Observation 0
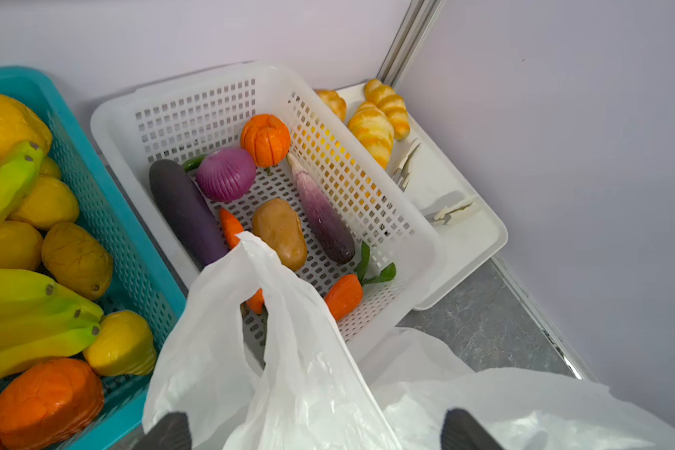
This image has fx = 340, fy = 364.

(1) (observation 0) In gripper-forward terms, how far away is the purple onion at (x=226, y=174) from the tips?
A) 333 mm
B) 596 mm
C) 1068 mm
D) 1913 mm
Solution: A
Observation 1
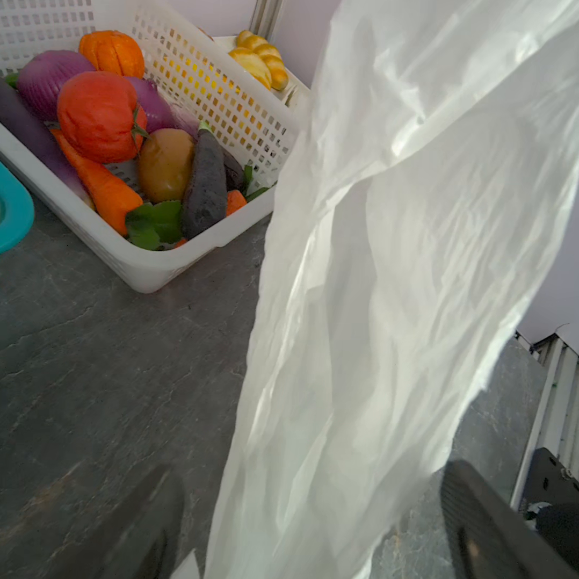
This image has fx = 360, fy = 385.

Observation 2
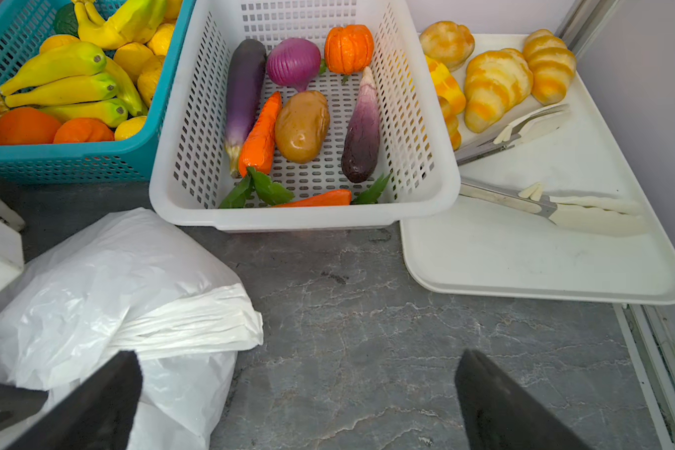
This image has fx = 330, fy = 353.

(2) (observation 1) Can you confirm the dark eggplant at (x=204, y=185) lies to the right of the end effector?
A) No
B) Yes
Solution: A
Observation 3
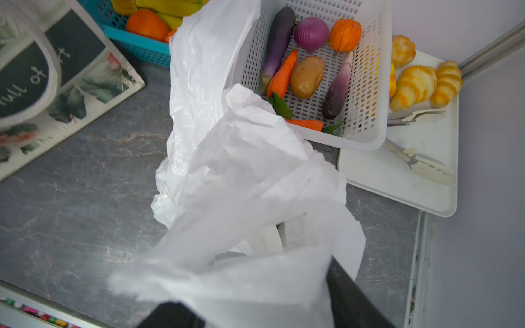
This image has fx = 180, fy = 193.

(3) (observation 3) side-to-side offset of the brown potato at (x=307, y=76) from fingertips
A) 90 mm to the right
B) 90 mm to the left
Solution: A
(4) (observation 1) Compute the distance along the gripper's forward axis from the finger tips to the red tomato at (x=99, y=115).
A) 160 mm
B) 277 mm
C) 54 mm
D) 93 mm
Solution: B
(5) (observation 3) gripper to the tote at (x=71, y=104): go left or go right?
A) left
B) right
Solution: A
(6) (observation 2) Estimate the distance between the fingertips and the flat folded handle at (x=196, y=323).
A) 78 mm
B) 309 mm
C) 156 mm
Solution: C
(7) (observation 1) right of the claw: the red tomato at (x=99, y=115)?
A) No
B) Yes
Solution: A
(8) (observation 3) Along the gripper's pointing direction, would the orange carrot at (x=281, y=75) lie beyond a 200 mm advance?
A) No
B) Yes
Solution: B
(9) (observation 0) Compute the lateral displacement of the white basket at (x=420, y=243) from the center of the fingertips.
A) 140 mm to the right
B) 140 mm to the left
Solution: A
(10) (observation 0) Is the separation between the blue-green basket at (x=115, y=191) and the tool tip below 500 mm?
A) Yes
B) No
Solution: A
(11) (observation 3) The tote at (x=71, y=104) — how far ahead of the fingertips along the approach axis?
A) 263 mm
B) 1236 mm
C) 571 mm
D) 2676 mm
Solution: A
